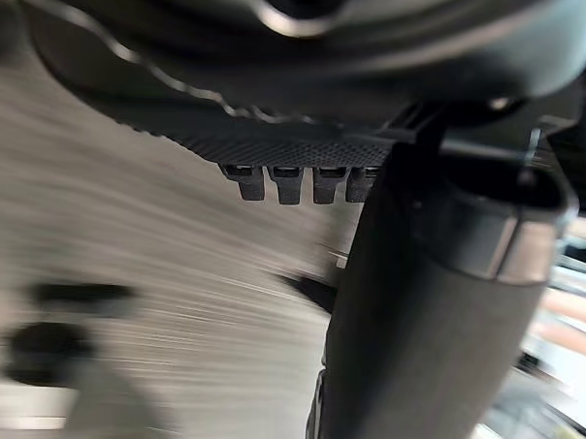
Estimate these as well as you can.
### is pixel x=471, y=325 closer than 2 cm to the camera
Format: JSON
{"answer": false}

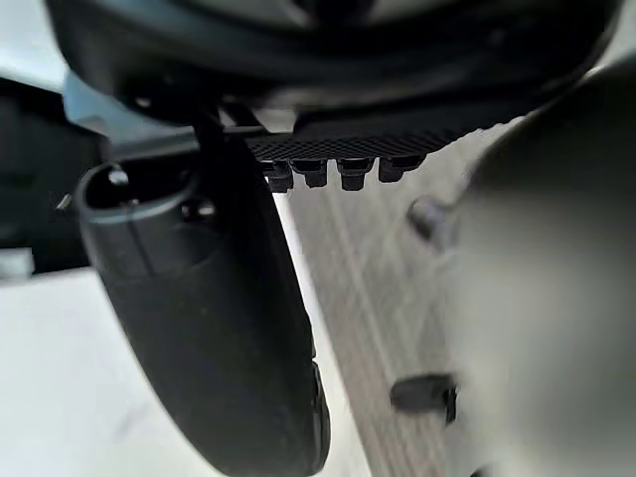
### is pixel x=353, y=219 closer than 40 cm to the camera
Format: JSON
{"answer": false}

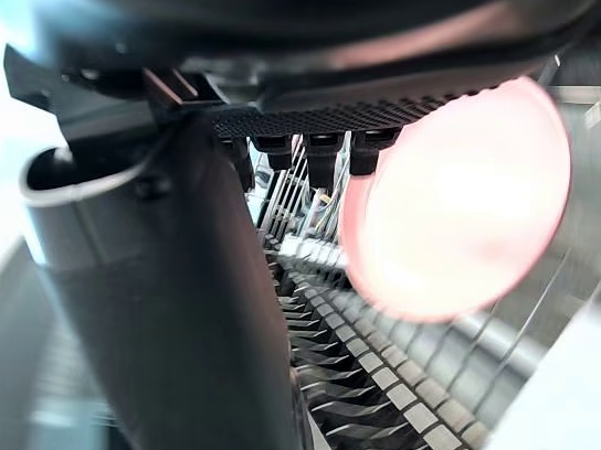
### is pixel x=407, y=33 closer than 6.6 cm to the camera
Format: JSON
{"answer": true}

